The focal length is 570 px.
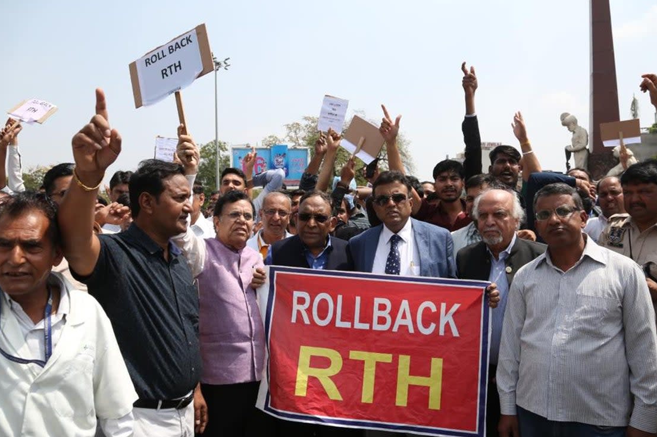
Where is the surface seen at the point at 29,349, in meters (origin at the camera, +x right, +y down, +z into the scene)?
(-1.21, 0.53, 2.30)

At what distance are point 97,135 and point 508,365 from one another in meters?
2.68

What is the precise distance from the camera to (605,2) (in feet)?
83.4

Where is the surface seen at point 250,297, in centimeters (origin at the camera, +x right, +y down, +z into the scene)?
(-57, 59, 420)

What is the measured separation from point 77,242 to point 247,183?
4.92 meters

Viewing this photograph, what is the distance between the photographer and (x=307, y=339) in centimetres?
421

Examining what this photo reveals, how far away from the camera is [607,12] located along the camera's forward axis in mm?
25484

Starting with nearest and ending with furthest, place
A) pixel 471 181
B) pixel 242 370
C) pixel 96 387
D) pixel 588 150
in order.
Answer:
pixel 96 387
pixel 242 370
pixel 471 181
pixel 588 150

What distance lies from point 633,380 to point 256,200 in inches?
201

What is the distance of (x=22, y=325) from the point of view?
2344 mm

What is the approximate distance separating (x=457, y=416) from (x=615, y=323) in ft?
4.28

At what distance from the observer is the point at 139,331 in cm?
301

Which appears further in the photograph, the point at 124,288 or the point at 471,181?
the point at 471,181

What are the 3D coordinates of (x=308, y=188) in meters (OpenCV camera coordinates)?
(-0.24, -0.36, 6.83)

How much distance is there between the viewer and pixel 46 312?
7.87 ft

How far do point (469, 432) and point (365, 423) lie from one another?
0.73 m

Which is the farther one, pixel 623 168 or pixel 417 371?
pixel 623 168

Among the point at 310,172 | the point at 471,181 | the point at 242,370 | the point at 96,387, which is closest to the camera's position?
the point at 96,387

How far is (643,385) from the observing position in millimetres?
3110

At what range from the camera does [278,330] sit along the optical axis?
422 centimetres

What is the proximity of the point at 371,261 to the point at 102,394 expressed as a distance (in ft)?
7.91

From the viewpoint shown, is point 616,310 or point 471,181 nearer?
point 616,310

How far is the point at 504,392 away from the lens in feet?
11.5
